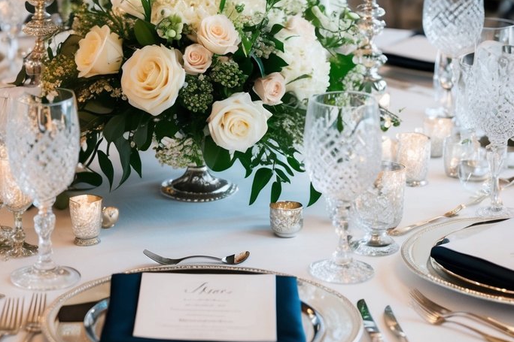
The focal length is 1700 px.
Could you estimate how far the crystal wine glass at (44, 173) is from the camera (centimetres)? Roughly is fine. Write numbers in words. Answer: one hundred ninety centimetres
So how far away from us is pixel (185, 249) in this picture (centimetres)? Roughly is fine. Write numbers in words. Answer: two hundred five centimetres
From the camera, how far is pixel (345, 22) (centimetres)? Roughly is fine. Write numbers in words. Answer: two hundred twenty-one centimetres
